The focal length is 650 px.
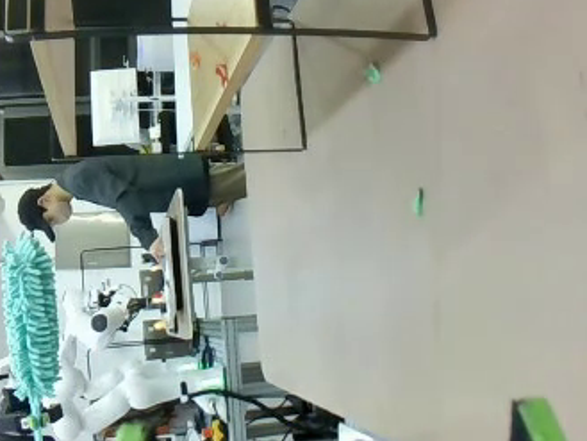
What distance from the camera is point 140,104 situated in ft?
12.430

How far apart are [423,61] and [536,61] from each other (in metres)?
0.169

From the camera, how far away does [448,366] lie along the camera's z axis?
57.1 cm

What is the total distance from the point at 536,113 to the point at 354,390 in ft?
1.519

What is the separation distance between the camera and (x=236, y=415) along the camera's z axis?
2248 mm

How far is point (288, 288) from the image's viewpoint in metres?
1.051

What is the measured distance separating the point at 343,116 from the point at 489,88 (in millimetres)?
308

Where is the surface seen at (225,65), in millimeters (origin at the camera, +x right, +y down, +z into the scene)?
(-65, -152, 621)

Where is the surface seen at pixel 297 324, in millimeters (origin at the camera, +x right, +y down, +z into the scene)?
(7, 163, 1016)

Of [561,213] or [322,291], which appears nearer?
[561,213]

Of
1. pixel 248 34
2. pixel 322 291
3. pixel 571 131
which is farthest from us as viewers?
pixel 322 291

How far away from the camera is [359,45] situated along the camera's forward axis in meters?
0.727

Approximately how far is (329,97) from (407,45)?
223mm

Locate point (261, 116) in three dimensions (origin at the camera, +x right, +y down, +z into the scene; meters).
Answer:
(-0.057, -0.187, 1.163)

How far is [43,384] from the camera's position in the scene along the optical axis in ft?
2.974

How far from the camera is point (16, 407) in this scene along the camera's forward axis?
1053mm

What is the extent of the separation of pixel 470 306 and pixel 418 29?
25.6cm

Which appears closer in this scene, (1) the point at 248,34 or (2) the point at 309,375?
(1) the point at 248,34

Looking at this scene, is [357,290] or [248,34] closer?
[248,34]

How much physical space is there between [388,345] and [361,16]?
1.186 feet

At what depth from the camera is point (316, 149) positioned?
0.879 meters

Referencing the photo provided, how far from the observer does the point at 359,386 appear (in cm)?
77.2

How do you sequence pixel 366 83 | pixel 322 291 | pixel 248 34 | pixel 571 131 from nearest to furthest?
pixel 571 131 < pixel 248 34 < pixel 366 83 < pixel 322 291
